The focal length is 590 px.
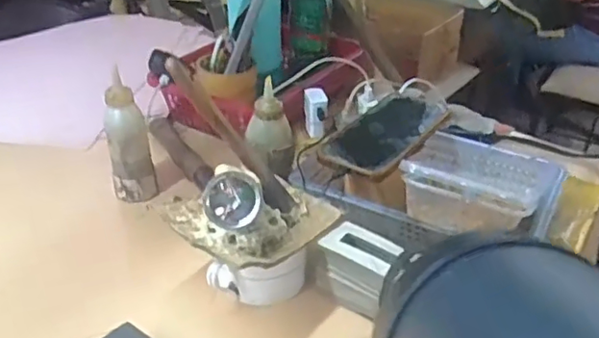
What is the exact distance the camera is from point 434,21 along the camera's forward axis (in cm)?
161.9

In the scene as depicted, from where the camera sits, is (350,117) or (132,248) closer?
(132,248)

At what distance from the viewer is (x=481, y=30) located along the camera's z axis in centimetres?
236.2

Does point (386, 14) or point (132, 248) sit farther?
point (386, 14)

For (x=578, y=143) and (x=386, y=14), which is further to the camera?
(x=578, y=143)

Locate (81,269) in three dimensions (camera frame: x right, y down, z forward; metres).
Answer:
(-0.227, 0.104, 0.623)

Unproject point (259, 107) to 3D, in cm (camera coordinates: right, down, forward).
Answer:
(-3.9, -6.0, 57.3)

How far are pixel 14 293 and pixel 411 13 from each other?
1.34m

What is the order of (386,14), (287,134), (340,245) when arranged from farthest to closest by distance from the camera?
1. (386,14)
2. (287,134)
3. (340,245)

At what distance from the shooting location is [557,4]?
1726 millimetres

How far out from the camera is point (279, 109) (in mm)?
573

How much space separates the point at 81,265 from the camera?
63.0 cm

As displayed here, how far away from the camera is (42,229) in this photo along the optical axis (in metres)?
0.66

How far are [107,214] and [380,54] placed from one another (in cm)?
44.6

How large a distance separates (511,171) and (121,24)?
2.325ft

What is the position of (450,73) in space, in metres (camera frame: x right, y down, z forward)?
(0.421, -0.265, 1.626)

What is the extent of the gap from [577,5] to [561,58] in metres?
0.18

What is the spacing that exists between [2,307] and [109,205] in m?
0.16

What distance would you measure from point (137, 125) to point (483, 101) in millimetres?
2109

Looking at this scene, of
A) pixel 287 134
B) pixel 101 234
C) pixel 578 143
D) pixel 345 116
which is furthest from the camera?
pixel 578 143

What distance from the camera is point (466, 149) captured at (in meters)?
0.66

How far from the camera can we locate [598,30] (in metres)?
1.72

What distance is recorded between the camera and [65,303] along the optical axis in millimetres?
553
